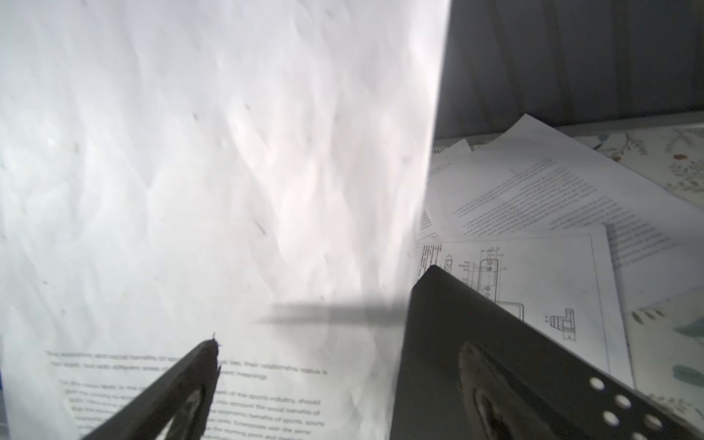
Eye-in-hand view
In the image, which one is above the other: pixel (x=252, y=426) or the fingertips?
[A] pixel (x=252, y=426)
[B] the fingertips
[B] the fingertips
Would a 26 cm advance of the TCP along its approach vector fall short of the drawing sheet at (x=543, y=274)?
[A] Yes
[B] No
[B] No
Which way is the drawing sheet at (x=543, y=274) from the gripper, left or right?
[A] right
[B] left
[A] right
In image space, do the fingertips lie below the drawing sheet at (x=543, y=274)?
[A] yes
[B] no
[A] yes
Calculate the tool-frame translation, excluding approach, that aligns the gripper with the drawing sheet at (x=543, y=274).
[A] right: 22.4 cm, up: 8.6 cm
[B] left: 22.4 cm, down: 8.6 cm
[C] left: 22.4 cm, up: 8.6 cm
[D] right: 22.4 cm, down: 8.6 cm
[D] right: 22.4 cm, down: 8.6 cm
